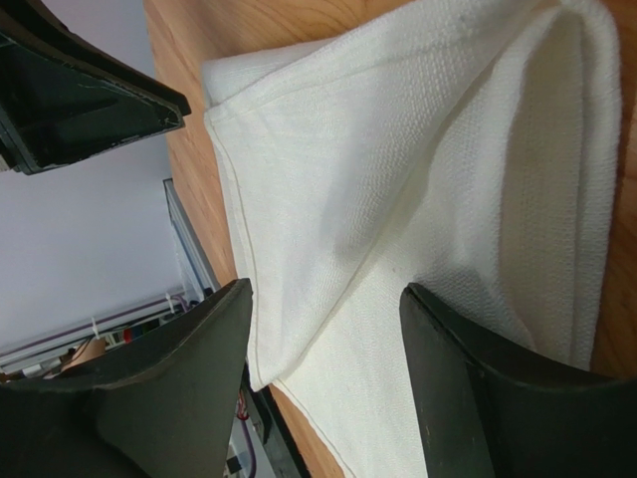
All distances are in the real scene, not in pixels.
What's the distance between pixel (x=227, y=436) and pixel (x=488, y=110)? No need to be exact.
0.10 m.
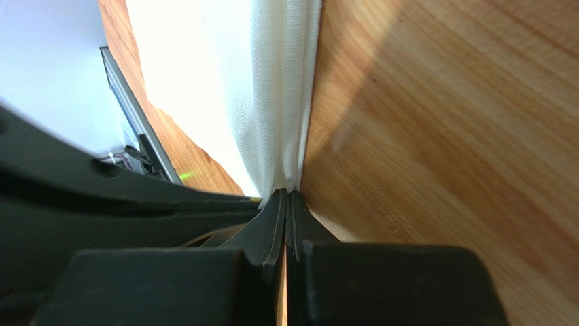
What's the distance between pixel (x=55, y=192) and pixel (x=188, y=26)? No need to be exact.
0.15 m.
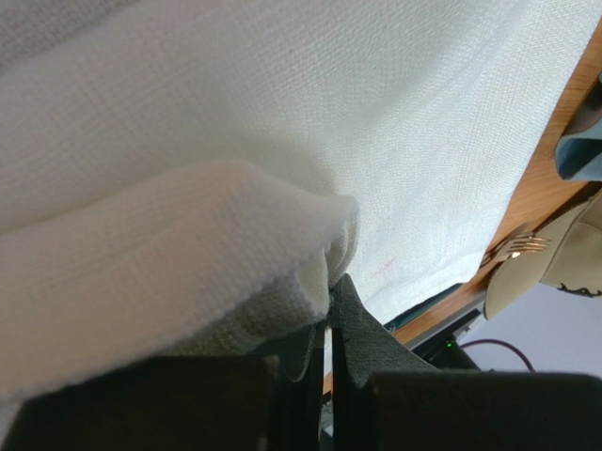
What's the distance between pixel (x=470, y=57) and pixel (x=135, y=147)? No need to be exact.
0.09 m.
